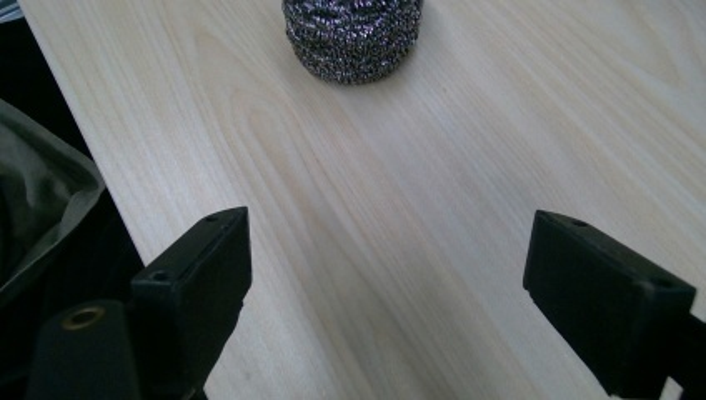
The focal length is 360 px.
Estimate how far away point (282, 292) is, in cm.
14.4
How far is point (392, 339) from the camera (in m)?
0.138
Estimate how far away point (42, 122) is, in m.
0.280
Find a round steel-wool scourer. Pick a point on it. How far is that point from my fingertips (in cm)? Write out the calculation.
Where the fingertips would meet: pixel (380, 227), depth ≈ 11.2 cm
Round steel-wool scourer: pixel (352, 37), depth ≈ 13.6 cm
Forward = object depth − fingertip depth = 13.6 − 11.2 = 2.4 cm
Right of the fingertips ≈ -0.9 cm
Down from the fingertips ≈ -7.0 cm
Straight-line distance = √(forward² + right² + down²) = √(2.4² + (-0.9)² + (-7.0)²) = 7.5 cm
